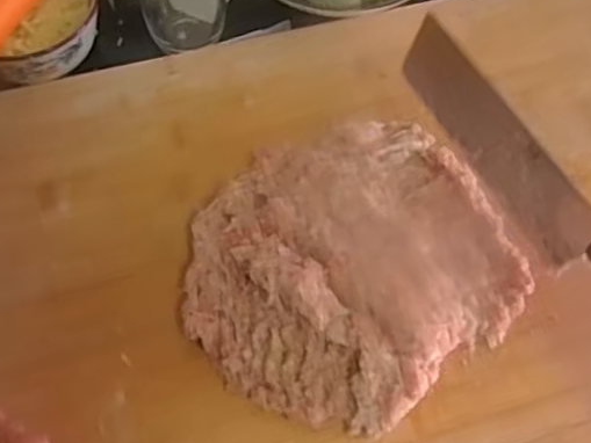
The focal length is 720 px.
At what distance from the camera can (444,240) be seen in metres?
0.532

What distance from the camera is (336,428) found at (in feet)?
1.591

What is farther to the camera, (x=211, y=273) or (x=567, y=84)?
(x=567, y=84)

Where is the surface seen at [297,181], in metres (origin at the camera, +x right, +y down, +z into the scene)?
(0.002, -0.030, 0.534)

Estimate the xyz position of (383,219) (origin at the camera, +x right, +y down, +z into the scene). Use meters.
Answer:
(0.064, -0.002, 0.524)

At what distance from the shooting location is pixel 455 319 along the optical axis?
19.77 inches

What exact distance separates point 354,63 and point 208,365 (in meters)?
0.286

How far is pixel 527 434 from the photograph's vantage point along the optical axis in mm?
498

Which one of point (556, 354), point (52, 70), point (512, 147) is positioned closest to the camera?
point (512, 147)

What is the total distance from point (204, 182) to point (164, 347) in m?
0.129

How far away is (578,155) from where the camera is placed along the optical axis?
1.926 ft

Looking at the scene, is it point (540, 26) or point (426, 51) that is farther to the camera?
point (540, 26)

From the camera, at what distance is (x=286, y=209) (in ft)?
1.651

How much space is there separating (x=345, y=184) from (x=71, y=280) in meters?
0.211

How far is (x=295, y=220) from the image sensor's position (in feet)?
1.639

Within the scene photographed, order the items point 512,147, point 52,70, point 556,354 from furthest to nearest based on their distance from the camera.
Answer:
point 52,70 > point 556,354 > point 512,147

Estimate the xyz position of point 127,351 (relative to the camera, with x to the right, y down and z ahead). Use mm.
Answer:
(-116, 89, 500)

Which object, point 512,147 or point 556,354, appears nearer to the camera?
point 512,147

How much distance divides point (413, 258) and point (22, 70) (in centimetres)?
33.3

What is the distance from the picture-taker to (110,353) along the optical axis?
49.8 cm

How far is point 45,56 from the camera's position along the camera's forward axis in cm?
55.3

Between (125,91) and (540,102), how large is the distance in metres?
0.347

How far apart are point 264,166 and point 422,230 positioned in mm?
126
